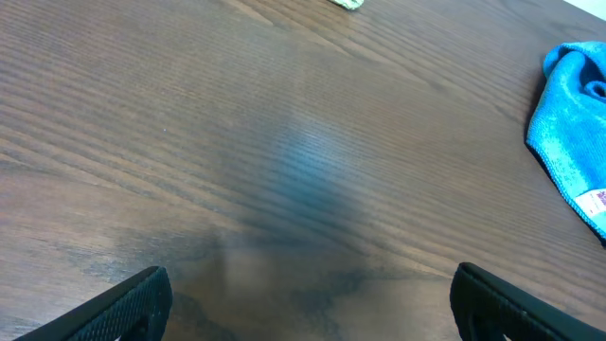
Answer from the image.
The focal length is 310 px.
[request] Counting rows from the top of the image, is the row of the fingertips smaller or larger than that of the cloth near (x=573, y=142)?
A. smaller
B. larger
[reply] B. larger
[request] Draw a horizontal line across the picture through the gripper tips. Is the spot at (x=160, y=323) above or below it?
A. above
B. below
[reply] B. below
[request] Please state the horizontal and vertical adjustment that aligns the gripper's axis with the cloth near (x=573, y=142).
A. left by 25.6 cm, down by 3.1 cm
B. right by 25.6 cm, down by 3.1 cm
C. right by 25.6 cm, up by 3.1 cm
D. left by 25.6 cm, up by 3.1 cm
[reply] B. right by 25.6 cm, down by 3.1 cm
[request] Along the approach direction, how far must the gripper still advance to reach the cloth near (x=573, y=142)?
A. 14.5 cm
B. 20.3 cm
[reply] B. 20.3 cm
